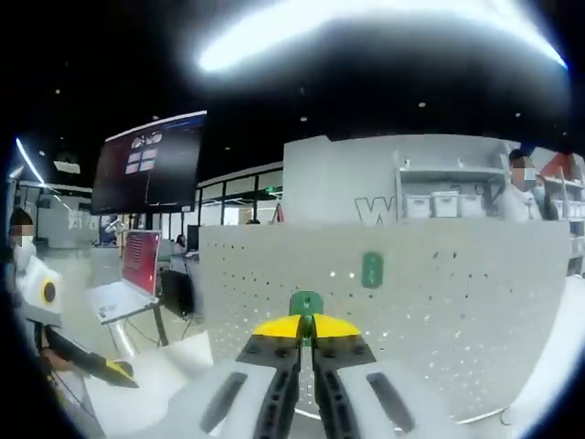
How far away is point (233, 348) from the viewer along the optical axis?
12.54 inches

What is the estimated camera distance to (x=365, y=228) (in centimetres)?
22.5

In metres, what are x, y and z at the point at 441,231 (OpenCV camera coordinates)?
(0.159, 0.009, 0.183)

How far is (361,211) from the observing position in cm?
265.4

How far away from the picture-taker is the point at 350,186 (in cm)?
271.5

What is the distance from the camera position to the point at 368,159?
2.618m

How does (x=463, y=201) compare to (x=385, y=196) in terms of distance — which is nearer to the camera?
(x=463, y=201)

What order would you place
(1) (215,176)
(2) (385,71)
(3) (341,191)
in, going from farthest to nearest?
1. (1) (215,176)
2. (3) (341,191)
3. (2) (385,71)

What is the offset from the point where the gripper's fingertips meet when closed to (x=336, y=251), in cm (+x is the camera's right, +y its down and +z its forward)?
(3.0, -2.2, 11.2)

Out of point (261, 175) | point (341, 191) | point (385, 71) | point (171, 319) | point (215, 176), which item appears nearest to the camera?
point (385, 71)

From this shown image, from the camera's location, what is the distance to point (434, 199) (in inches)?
66.86

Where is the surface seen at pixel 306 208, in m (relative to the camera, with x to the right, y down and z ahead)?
(0.044, -0.233, 2.918)

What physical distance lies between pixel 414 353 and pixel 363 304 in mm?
107

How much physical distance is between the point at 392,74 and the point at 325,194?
1920 mm

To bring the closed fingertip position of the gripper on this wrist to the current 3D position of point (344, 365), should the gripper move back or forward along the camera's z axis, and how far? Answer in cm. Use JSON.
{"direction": "back", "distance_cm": 7.1}

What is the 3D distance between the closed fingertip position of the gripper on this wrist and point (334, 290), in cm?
11.7

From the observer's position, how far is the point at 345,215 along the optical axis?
2.727 metres

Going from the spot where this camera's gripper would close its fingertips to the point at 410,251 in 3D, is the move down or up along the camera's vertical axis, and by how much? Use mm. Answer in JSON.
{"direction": "up", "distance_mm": 24}

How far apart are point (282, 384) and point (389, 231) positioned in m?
0.202

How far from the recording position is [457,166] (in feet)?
5.253

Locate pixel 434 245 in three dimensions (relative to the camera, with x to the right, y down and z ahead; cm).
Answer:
(15.1, 2.4, 18.6)

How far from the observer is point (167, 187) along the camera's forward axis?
494mm

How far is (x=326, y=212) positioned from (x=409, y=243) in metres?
2.642

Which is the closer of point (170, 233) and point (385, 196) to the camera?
point (385, 196)

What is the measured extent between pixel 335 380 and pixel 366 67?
2.332 m

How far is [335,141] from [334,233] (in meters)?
2.970

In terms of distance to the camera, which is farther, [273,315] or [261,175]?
[261,175]
